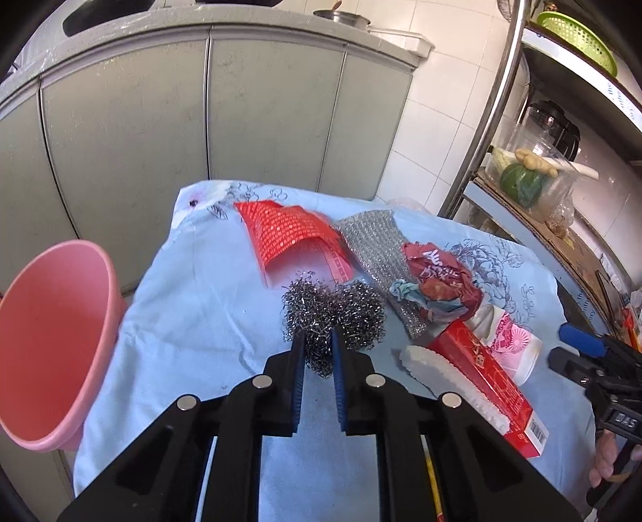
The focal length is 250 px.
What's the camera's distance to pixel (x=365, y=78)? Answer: 61.6 centimetres.
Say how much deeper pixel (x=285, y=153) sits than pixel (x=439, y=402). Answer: 61.2 centimetres.
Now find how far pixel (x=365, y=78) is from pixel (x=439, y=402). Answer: 87.8 centimetres.
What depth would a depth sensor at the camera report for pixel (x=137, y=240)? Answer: 53.8 centimetres.
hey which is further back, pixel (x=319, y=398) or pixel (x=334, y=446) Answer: Pixel (x=319, y=398).
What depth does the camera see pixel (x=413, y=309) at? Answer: 19.4 centimetres.
